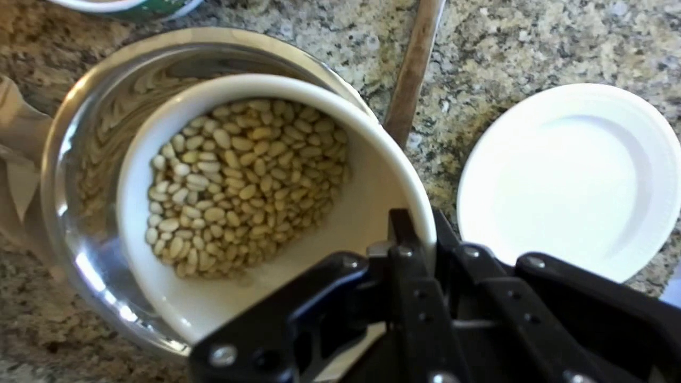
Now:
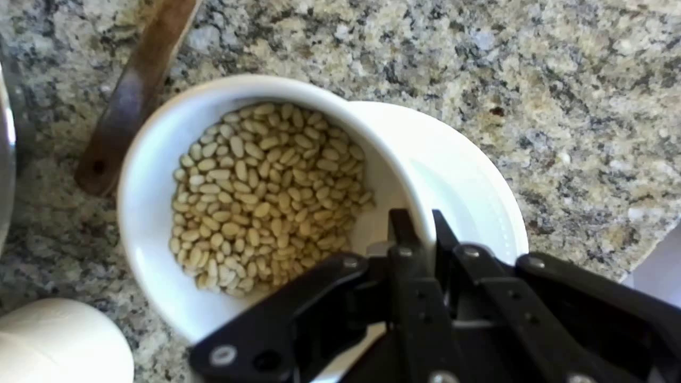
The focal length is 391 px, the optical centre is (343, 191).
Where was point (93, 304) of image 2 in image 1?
hidden
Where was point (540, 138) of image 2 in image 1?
[672, 60]
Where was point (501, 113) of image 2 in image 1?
[643, 53]
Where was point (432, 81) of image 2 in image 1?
[592, 48]
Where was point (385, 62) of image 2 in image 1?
[558, 46]
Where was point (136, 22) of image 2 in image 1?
[381, 78]
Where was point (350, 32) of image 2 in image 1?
[530, 35]
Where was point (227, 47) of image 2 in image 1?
[447, 73]
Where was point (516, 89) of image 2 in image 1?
[649, 34]
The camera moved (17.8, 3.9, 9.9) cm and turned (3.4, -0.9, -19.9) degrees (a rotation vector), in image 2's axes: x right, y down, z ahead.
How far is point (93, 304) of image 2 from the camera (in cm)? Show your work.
In image 1: hidden, so can't triangulate
Estimated depth ≈ 26.1 cm
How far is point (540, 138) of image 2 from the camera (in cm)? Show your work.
In image 1: (672, 60)
Lens distortion: small
Without the rotation = (672, 60) rotated by (-3.4, 0.9, 19.9) degrees = (701, 204)
Disparity in x = 701 - 540 = 161 px
Pixels from centre = 701 - 343 = 358 px
Depth = (focal length · move right - pixels from centre · move ahead) / disparity = (391 · 17.8 - 358 · 9.9) / 161 = (6959.8 - 3544.2) / 161 = 3415.6 / 161 = 21.2 cm
